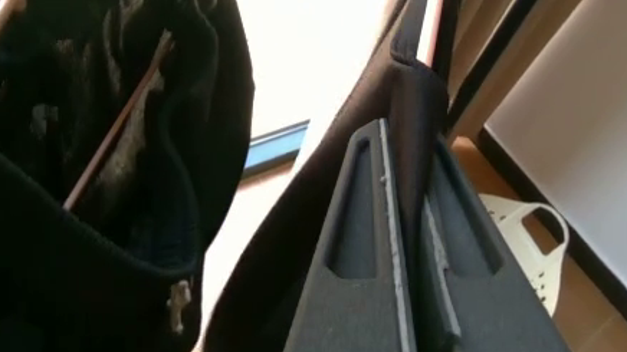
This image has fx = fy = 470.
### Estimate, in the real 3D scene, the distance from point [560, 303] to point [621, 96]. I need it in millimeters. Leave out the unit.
673

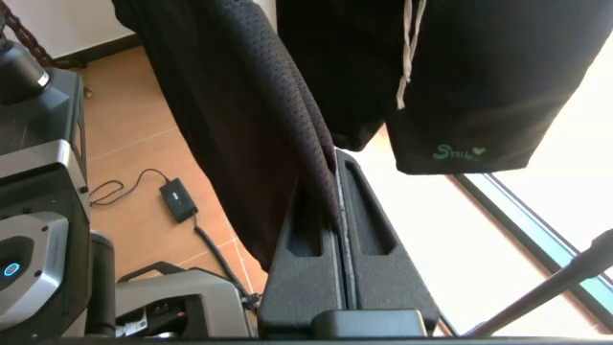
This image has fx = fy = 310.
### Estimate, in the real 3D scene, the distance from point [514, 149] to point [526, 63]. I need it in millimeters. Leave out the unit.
179

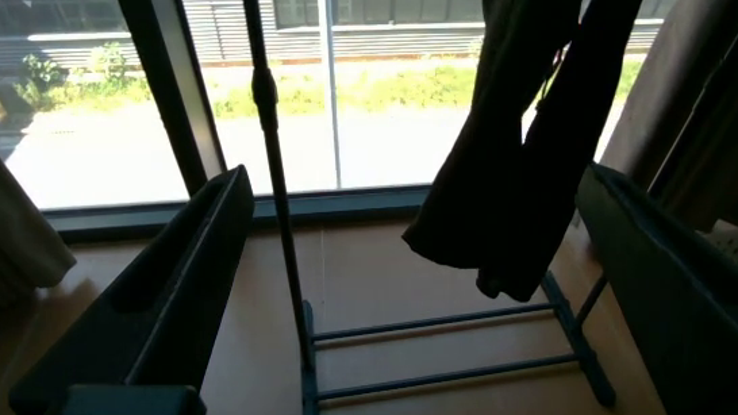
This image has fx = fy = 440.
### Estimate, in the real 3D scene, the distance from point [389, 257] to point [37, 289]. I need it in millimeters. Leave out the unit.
1119

